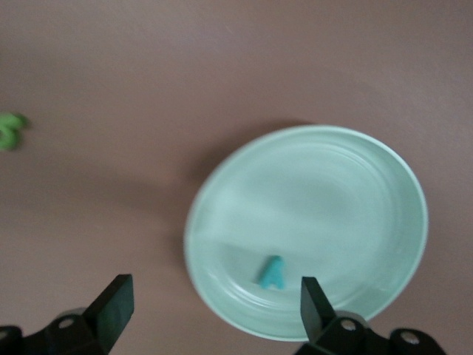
Query: Check whether the green plate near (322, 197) lies right of the TCP.
Result: yes
Query: camera view, up or down, to get the fingers pointed at the green plate
Result: up
Query: How far in front of the end effector tip, along its axis, is the green plate? Roughly is fine.
Result: about 8 cm
